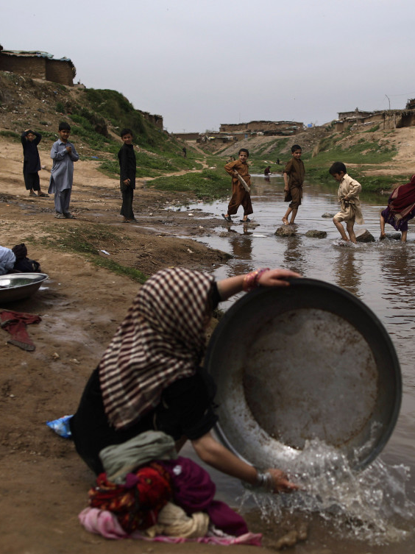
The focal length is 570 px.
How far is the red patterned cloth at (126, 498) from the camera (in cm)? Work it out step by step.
Endpoints: (88, 497), (172, 497)
Actual size ≈ 31.8 cm
Size in the image = 172 − 88 = 84 px
Distance from the camera = focal length × actual size ÷ size in the image = 570 × 31.8 ÷ 84 = 215.8 cm
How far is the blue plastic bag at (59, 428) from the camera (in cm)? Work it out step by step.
Endpoints: (46, 424), (70, 424)
Actual size ≈ 12.6 cm
Size in the image = 70 − 46 = 24 px
Distance from the camera = focal length × actual size ÷ size in the image = 570 × 12.6 ÷ 24 = 299.2 cm
